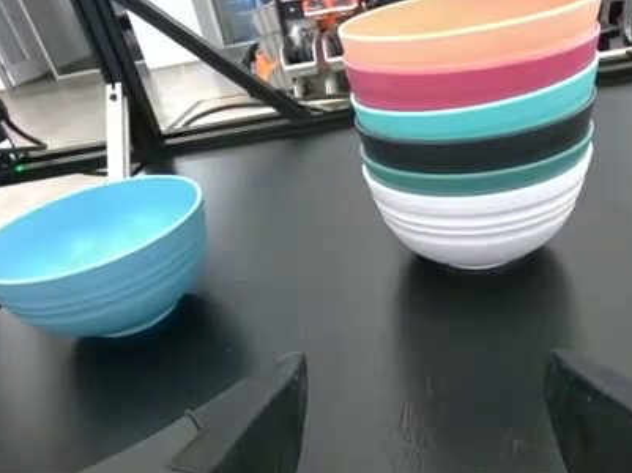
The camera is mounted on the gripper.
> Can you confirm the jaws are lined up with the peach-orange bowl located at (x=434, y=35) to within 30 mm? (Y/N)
N.
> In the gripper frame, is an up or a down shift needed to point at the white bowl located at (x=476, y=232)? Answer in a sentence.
In the gripper's own frame, the vertical direction toward the white bowl located at (x=476, y=232) is down.
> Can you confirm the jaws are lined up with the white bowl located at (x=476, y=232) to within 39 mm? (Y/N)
N.
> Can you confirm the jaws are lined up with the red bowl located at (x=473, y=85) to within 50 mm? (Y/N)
N.
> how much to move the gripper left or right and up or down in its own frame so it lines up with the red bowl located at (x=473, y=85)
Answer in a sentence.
Aligning the claw with the red bowl located at (x=473, y=85) in the gripper's frame takes 36 mm to the right and 59 mm up.
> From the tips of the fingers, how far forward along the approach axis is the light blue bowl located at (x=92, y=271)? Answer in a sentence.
That'd be 178 mm.
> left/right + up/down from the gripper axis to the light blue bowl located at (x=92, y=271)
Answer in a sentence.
It's 174 mm to the left and 40 mm down.
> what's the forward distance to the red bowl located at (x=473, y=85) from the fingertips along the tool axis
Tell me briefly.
168 mm forward.
